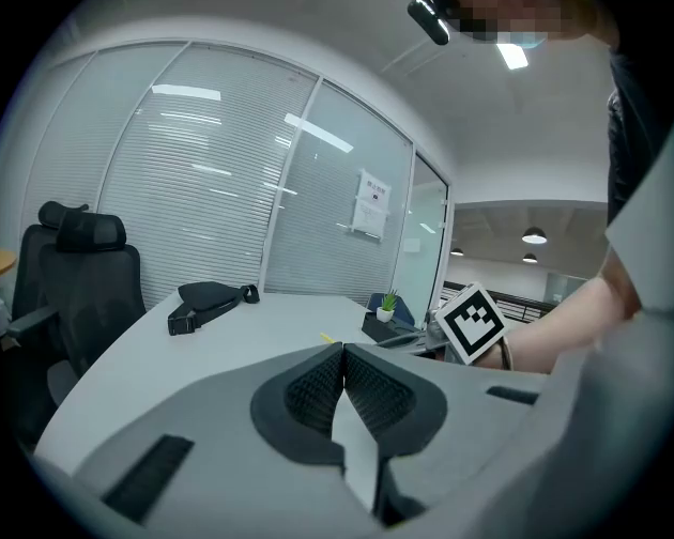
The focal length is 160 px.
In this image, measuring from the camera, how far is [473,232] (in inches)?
169.77

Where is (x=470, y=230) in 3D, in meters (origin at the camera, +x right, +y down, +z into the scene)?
(4.367, -1.272, 4.312)

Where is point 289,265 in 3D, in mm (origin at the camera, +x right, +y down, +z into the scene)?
(-284, -22, 941)

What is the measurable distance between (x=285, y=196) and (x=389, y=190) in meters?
0.86

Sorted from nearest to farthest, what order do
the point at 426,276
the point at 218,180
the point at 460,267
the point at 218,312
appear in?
the point at 218,312 < the point at 218,180 < the point at 426,276 < the point at 460,267

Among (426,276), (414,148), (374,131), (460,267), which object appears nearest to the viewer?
(374,131)

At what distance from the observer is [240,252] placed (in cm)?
78.8

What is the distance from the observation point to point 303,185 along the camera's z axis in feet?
2.94

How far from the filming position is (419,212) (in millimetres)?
1552

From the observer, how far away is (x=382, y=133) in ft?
3.65

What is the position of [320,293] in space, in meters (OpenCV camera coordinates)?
(-0.111, 0.162, 1.072)

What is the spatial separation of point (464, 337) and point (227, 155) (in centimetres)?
111.2

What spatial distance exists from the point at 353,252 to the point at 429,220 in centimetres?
118.8

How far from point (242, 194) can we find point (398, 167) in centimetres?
128.3

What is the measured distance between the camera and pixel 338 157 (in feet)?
3.19

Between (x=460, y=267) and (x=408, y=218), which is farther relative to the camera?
(x=460, y=267)

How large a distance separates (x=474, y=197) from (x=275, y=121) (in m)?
2.34

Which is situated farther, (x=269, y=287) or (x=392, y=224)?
(x=392, y=224)

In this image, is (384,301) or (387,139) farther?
(387,139)

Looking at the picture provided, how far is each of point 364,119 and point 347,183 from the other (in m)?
0.64

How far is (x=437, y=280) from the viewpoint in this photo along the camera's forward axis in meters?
1.89

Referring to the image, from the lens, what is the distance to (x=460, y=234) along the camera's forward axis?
4.66m

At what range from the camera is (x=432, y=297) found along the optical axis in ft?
6.24
